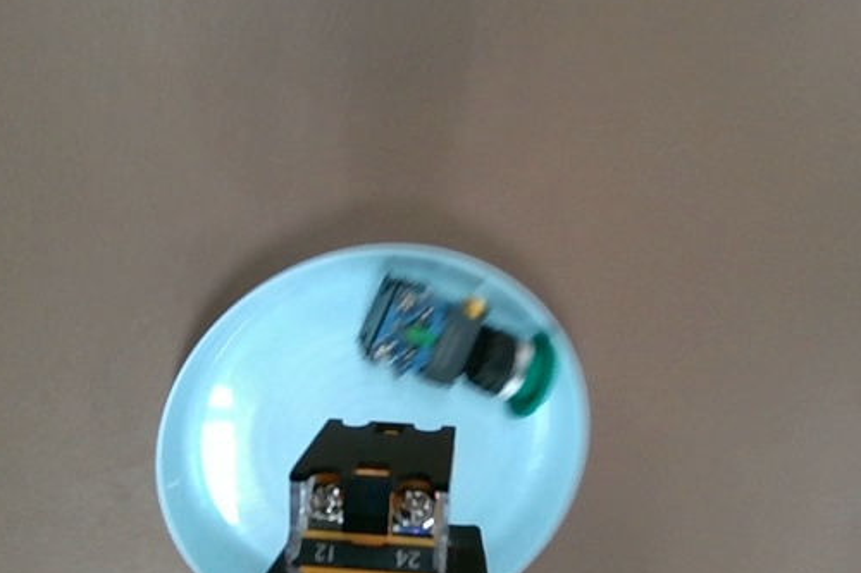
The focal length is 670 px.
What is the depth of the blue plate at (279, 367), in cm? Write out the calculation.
True size ~ 18.1 cm
Opposite edges: (161, 423), (588, 412)
Apparent size = sqrt((588 - 161)**2 + (423 - 412)**2) = 427 px
Depth = focal length * true size / apparent size = 670 * 18.1 / 427 = 28.4 cm
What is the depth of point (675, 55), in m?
0.286
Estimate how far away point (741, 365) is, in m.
0.337
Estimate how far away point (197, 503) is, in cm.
28.5
